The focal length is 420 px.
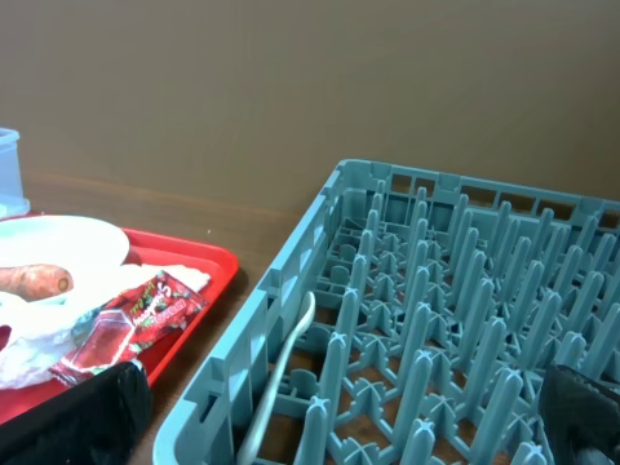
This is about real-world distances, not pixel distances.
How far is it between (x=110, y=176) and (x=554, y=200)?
2.182 feet

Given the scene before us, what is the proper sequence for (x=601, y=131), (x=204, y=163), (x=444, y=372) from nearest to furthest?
(x=444, y=372), (x=601, y=131), (x=204, y=163)

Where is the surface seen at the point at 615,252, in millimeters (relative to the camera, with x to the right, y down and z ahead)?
(403, 27, 519)

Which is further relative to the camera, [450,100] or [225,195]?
[225,195]

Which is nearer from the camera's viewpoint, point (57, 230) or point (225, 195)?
point (57, 230)

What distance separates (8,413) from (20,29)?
0.558 meters

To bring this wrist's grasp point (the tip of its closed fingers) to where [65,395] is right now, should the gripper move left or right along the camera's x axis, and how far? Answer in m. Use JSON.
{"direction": "left", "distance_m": 0.050}

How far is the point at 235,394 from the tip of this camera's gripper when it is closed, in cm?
16.6

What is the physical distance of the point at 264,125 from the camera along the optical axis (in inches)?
23.63

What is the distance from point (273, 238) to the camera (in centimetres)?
56.7

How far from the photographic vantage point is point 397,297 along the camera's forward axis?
43.7 centimetres

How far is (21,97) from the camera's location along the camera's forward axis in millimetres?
665

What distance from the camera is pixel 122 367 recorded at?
9.0 cm

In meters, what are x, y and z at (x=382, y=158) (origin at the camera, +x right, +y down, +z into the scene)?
(0.104, -0.104, 0.583)

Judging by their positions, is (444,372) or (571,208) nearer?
(444,372)

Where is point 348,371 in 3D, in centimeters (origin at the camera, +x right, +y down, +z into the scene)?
(3.1, 11.2, 33.7)

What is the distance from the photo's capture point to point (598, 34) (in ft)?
1.531

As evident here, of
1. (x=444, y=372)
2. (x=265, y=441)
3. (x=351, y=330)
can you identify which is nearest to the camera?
(x=265, y=441)

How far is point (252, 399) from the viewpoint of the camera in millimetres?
282

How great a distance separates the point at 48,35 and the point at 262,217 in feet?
1.289

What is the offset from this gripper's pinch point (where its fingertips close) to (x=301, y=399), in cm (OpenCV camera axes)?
(-1.3, 8.6, 21.0)

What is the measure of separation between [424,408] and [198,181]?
0.489 meters

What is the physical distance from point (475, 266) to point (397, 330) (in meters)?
0.109

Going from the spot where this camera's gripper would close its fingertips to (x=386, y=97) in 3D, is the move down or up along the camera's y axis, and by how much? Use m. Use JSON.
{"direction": "up", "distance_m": 0.213}

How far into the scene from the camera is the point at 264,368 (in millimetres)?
294

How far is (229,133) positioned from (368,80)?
0.701 ft

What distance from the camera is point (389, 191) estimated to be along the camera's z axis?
0.581 m
